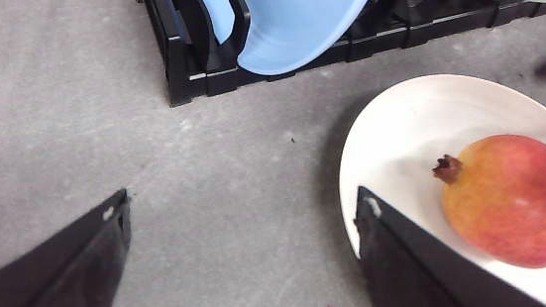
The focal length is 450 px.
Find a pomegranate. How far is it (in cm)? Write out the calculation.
Pixel: (501, 199)
Endpoints: (494, 136), (494, 256)
Span in pixels = 256 - 136 = 120 px
Physical span ~ 7.0 cm
Depth = focal length * physical span / span in pixels = 450 * 7.0 / 120 = 26.2 cm
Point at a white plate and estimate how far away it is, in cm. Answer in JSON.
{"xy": [399, 135], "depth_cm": 33.4}
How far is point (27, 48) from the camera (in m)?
0.35
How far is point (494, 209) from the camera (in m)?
0.25
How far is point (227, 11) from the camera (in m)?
0.36
